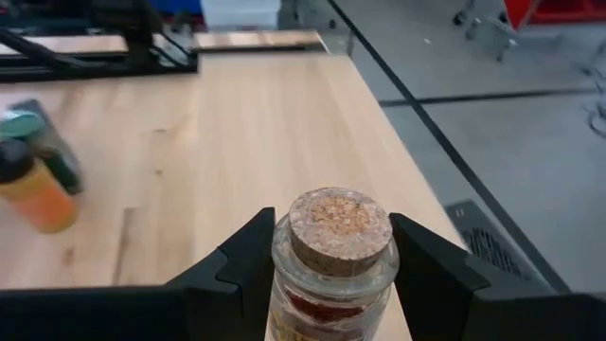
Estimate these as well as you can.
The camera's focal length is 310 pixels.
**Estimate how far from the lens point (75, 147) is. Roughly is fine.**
roughly 466 millimeters

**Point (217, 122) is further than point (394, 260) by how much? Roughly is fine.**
roughly 218 millimeters

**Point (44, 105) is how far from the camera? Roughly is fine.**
roughly 527 millimeters

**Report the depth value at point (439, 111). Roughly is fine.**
roughly 1999 millimeters

